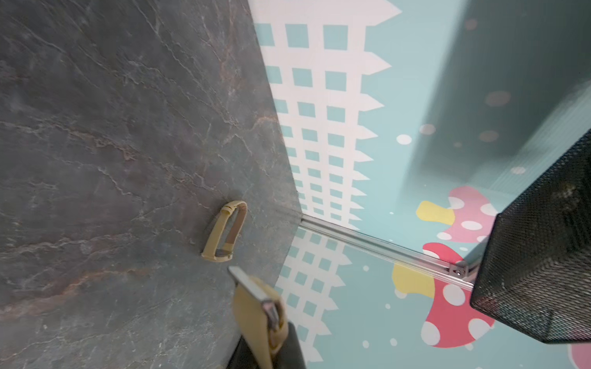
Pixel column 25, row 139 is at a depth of 132 mm.
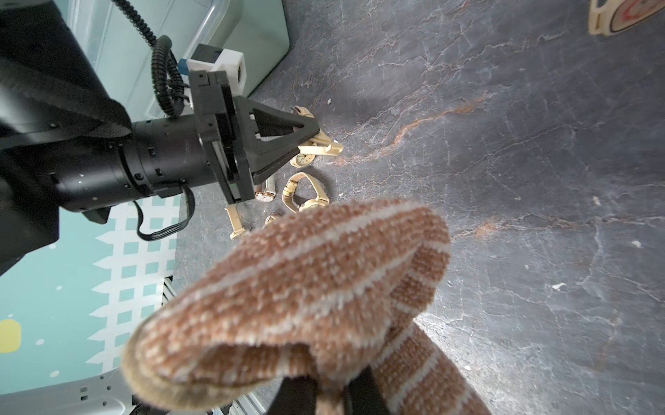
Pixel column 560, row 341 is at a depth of 166 mm.
